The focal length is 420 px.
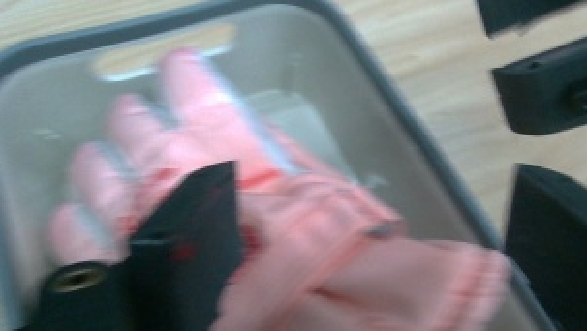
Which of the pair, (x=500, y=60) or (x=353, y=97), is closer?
(x=353, y=97)

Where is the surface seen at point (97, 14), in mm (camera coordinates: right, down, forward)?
(-157, -122, 360)

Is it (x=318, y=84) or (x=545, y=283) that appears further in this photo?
(x=318, y=84)

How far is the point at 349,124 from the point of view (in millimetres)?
275

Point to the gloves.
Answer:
[341,266]

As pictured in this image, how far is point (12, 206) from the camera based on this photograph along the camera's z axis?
199 millimetres

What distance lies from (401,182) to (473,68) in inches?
7.23

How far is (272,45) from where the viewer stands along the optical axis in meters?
0.292

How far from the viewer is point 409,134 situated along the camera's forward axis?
0.219m

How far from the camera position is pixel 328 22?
25.7cm

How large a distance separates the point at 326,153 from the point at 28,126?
0.586ft

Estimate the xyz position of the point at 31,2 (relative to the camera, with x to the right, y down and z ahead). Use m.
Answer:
(-0.208, -0.130, 0.361)

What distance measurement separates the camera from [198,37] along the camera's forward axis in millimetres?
264

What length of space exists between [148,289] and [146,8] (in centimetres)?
34.5

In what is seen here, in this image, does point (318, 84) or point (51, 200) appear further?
point (318, 84)

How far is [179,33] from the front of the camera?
0.835 feet

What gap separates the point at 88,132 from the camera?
0.277 metres

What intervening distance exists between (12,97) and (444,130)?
0.279 m
